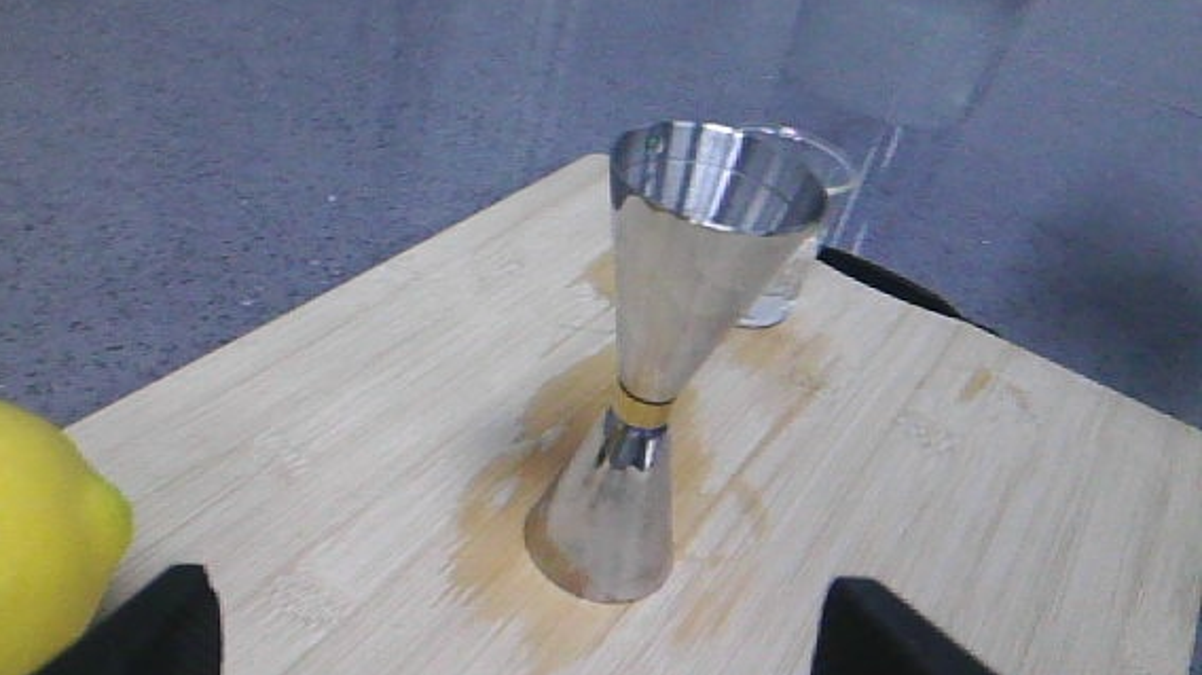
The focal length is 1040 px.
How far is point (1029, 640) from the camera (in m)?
0.286
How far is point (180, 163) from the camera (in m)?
0.433
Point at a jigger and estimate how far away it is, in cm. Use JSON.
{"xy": [716, 199], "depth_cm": 23.4}
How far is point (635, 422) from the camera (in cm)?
24.8
